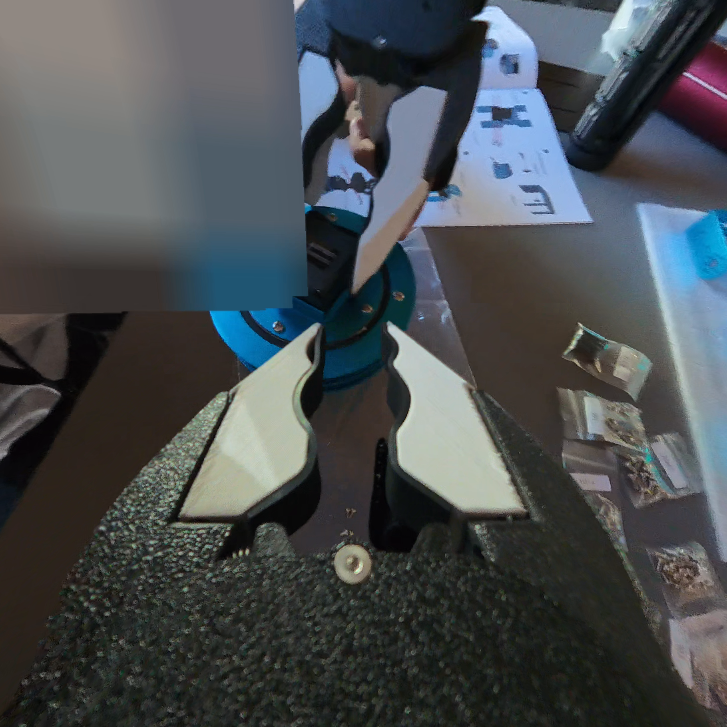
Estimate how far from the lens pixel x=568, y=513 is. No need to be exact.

~0.06 metres

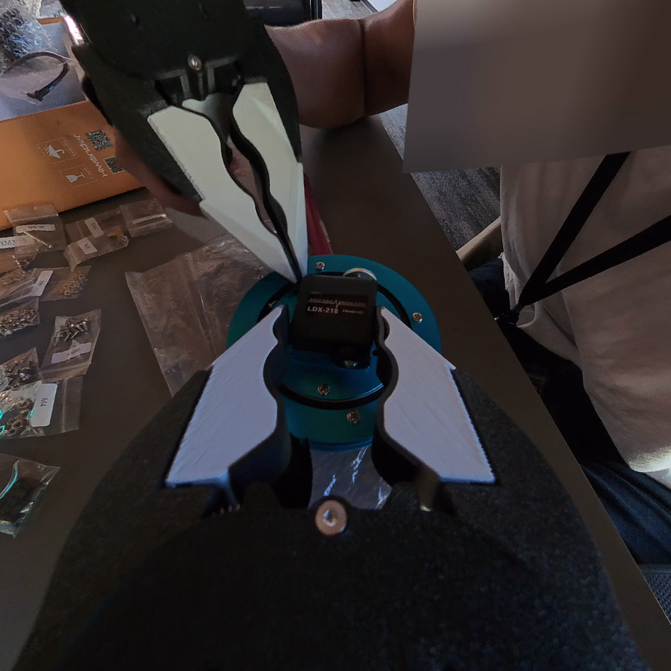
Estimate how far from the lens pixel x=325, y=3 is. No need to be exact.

~3.47 metres

